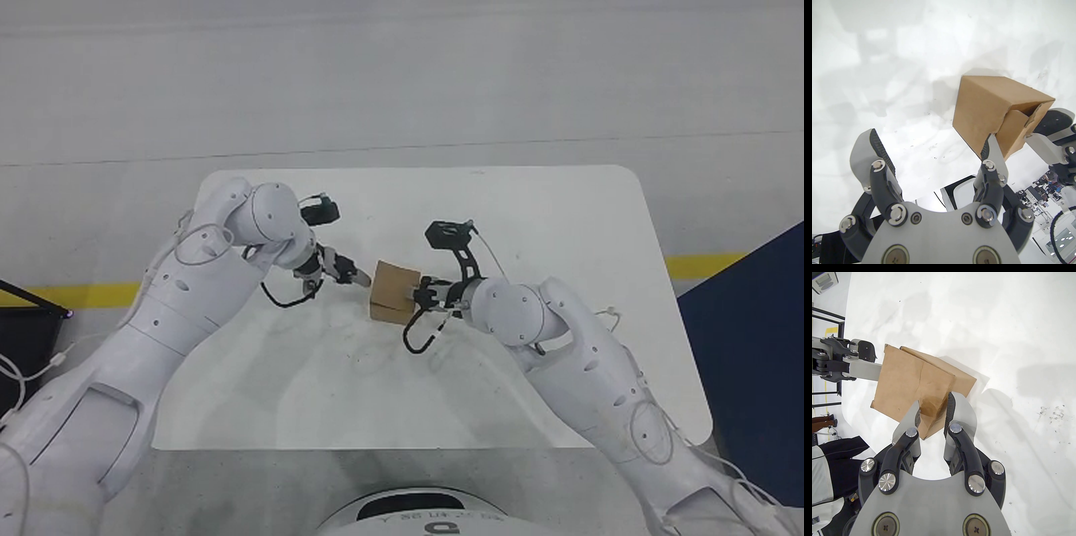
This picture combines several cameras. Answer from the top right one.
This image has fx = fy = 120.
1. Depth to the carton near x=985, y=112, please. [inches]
5.2 in
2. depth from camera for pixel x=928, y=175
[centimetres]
27.9 cm
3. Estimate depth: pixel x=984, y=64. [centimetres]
15.9 cm
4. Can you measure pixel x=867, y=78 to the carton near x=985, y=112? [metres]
0.127 m
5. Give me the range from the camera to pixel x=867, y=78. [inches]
4.6 in
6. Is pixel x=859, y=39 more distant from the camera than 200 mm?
No
